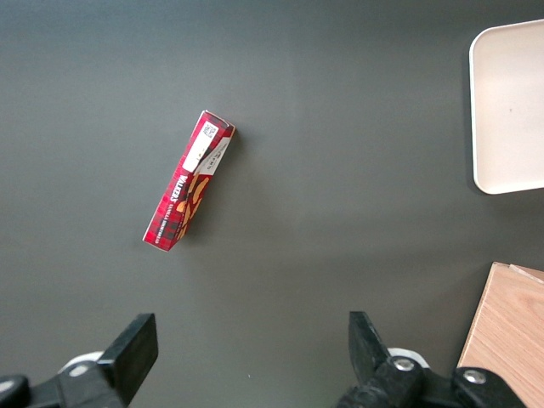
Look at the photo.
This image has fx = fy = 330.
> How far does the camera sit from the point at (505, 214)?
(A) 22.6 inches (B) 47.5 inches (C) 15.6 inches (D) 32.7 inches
(A) 22.6 inches
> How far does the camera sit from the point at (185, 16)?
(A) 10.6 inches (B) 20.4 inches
(B) 20.4 inches
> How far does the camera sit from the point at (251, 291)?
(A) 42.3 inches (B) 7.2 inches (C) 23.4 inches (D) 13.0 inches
(C) 23.4 inches
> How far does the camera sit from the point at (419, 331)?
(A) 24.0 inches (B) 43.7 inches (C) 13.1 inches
(A) 24.0 inches
